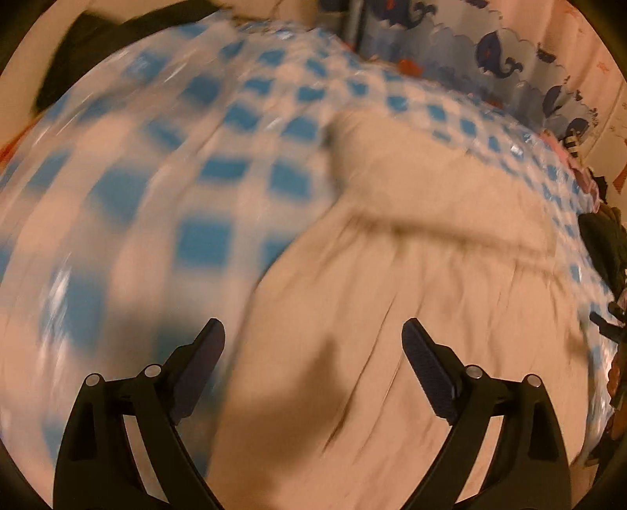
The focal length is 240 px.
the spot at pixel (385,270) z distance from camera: 214 millimeters
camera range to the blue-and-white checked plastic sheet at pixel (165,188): 186 millimeters
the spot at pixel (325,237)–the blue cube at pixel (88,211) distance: blue cube not visible
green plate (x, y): not found
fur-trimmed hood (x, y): not found
